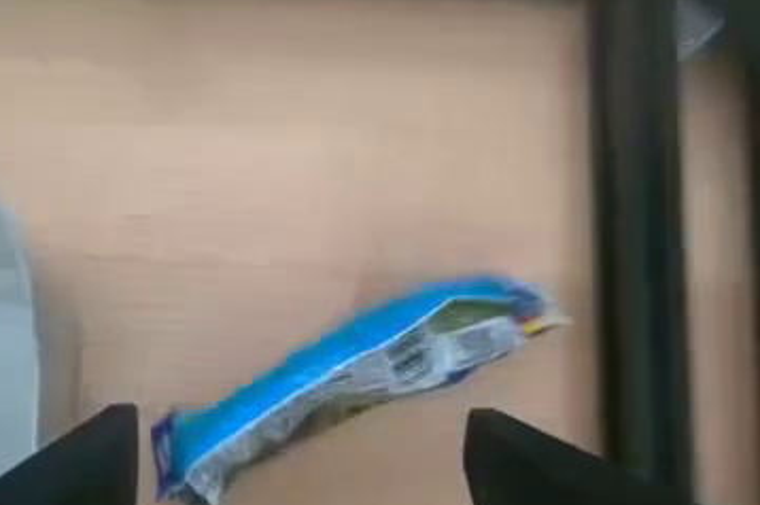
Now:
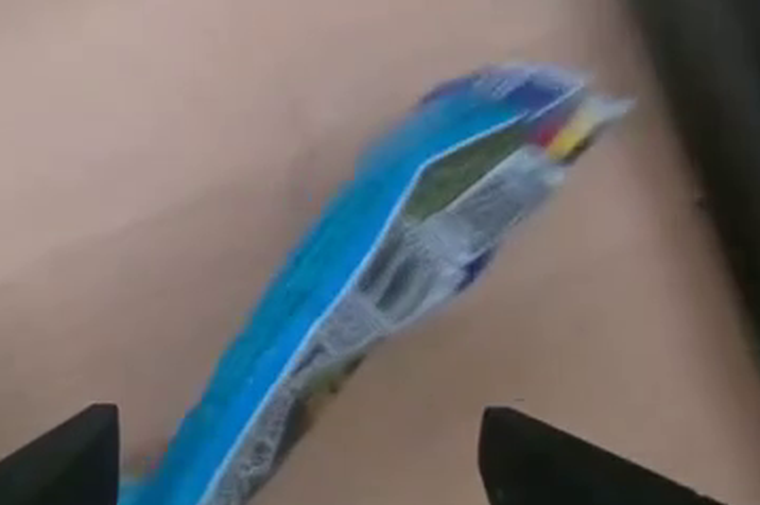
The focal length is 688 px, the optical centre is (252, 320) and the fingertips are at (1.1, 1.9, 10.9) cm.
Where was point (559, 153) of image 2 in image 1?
[527, 330]
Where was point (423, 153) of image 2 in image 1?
[453, 292]
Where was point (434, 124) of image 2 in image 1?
[463, 283]
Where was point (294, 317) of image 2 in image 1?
[342, 347]
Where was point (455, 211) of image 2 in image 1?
[457, 336]
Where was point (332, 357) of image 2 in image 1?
[352, 388]
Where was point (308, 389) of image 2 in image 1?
[325, 406]
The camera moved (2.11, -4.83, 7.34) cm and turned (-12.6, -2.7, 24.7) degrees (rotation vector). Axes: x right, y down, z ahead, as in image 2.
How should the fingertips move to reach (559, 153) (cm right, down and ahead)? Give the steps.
In image 1: (527, 330)
Lens distortion: small
With the camera's turn undone = (527, 330) rotated by (12.6, 2.7, -24.7) degrees = (521, 48)
Parallax in y = 48 - 153 = -105 px
Pixels from centre = 48 - 320 = -272 px
Depth = (focal length * move down - pixels from centre * move ahead) / parallax = (688 * (-4.83) - (-272) * 7.34) / (-105) = (-3323.04 - (-1996.48)) / (-105) = -1326.56 / (-105) = 12.6 cm
Right of the camera = (x - centre x) * depth / focal length = (559 - 252) * 12.6 / 688 = 5.6 cm
Down from the camera = (y - centre y) * depth / focal length = (153 - 320) * 12.6 / 688 = -3.1 cm
Offset = (right, down, depth) - fingertips = (5.6, -3.1, 12.6) - (1.1, 1.9, 10.9) = (4.5, -5.0, 1.7) cm
If I closed now, would that point be between the fingertips? no
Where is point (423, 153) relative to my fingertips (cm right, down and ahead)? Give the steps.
In image 1: (453, 292)
Lens distortion: small
With the camera's turn undone = (453, 292) rotated by (12.6, 2.7, -24.7) degrees = (433, 44)
Parallax in y = 44 - 153 = -109 px
Pixels from centre = 44 - 320 = -276 px
Depth = (focal length * move down - pixels from centre * move ahead) / parallax = (688 * (-4.83) - (-276) * 7.34) / (-109) = (-3323.04 - (-2025.84)) / (-109) = -1297.2 / (-109) = 11.9 cm
Right of the camera = (x - centre x) * depth / focal length = (423 - 252) * 11.9 / 688 = 3.0 cm
Down from the camera = (y - centre y) * depth / focal length = (153 - 320) * 11.9 / 688 = -2.9 cm
Offset = (right, down, depth) - fingertips = (3.0, -2.9, 11.9) - (1.1, 1.9, 10.9) = (1.9, -4.8, 1.0) cm
If I closed now, would that point be between the fingertips? no
